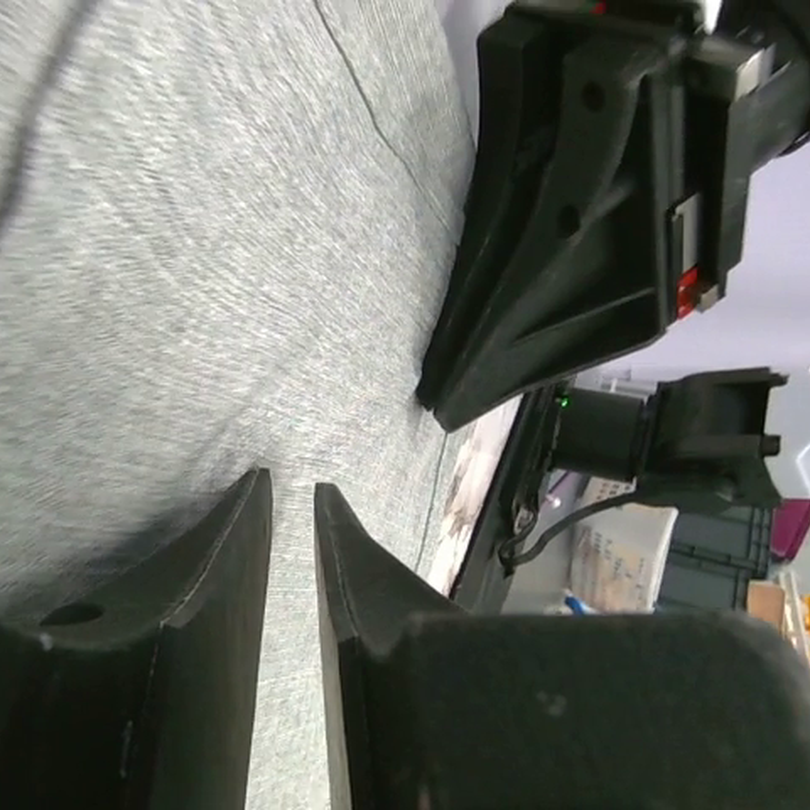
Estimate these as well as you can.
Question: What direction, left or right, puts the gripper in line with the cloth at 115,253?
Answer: left

